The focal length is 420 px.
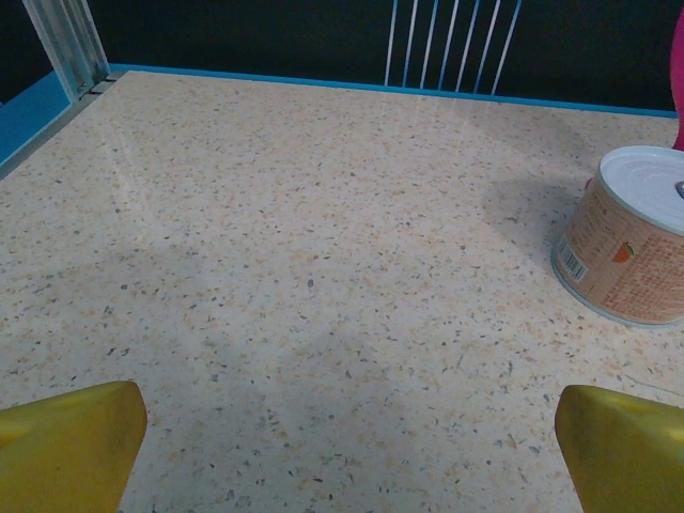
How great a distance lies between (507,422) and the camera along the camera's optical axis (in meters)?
0.18

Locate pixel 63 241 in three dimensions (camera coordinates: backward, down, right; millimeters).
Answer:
(-247, -9, -167)

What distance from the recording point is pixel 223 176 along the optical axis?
0.30 metres

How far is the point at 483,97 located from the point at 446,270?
25.3 centimetres

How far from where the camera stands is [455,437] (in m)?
0.17

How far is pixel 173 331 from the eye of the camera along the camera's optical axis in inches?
8.10

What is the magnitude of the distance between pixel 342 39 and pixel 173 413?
0.37 m

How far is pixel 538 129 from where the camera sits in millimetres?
363

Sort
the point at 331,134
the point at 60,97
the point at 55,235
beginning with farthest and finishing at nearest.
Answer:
the point at 60,97 → the point at 331,134 → the point at 55,235

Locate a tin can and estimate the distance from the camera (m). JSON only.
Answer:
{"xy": [631, 251], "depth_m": 0.196}

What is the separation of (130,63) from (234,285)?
1.174 feet

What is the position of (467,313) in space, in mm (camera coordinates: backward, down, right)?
(-220, 31, 66)

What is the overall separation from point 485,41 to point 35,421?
0.44 m

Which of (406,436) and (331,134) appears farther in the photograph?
(331,134)

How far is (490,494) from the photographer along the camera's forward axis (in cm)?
15.9

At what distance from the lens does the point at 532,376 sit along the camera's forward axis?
0.640 feet

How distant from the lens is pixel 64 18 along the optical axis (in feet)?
1.26

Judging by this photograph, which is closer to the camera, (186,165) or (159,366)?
(159,366)
